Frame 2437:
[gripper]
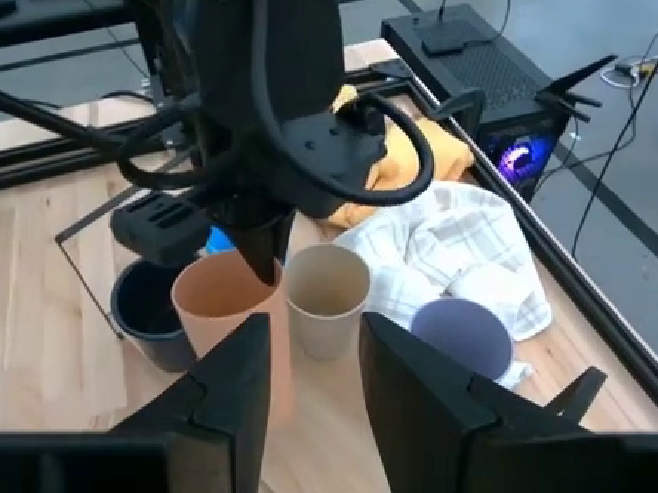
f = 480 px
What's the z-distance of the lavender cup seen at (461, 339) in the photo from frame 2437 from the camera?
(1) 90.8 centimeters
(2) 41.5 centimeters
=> 2
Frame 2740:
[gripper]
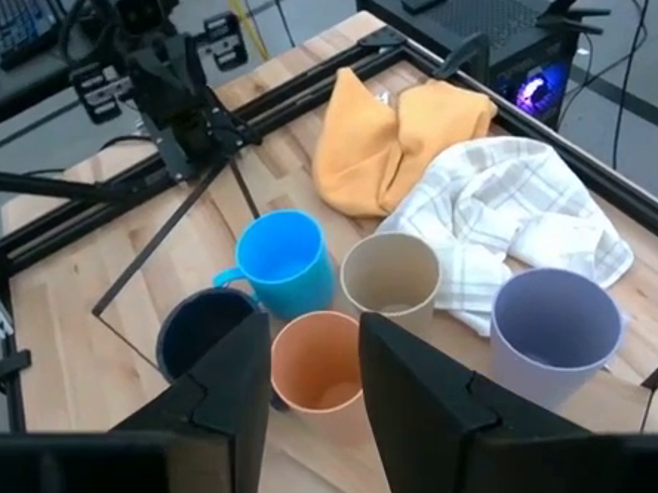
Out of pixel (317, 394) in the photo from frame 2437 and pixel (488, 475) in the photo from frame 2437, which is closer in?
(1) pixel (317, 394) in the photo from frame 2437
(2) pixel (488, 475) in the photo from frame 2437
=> 2
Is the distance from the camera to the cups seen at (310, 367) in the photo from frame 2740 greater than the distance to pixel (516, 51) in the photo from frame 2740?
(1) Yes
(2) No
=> 2
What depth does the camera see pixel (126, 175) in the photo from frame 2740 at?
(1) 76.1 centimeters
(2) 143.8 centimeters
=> 1
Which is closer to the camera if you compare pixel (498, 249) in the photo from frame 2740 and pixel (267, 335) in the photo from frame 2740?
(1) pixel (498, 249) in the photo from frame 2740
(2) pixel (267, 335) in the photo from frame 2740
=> 2
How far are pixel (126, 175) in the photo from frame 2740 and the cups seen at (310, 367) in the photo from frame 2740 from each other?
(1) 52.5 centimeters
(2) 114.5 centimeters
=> 1
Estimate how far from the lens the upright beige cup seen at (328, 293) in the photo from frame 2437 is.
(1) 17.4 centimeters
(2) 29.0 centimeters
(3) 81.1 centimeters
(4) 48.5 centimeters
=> 4
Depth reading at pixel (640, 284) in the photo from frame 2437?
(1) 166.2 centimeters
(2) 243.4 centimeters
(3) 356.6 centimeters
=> 1
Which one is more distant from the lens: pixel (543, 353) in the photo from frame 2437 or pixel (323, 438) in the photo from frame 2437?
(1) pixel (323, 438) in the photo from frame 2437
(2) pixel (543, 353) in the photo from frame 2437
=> 2
